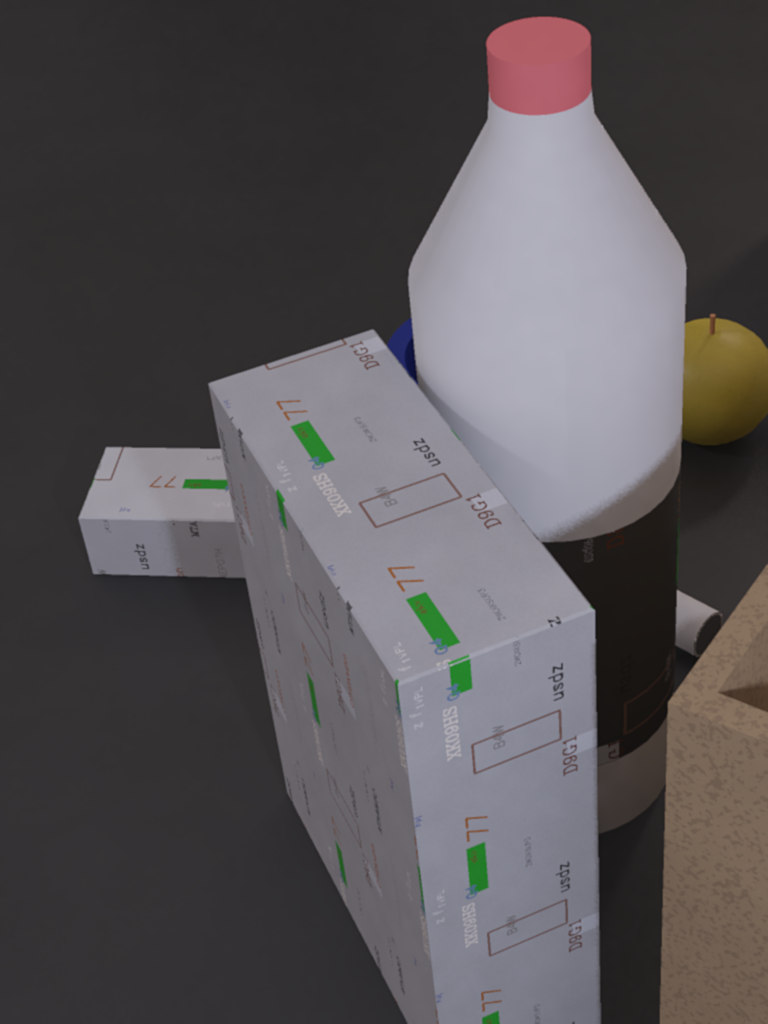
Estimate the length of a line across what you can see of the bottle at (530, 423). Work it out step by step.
Real span ≈ 8.0 cm
Edge pixels: (446, 421), (681, 428)
Apparent span = sqrt((681 - 446)^2 + (428 - 421)^2) = 235 px
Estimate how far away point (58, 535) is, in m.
0.840
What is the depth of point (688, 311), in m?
0.931
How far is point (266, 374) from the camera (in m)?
0.571
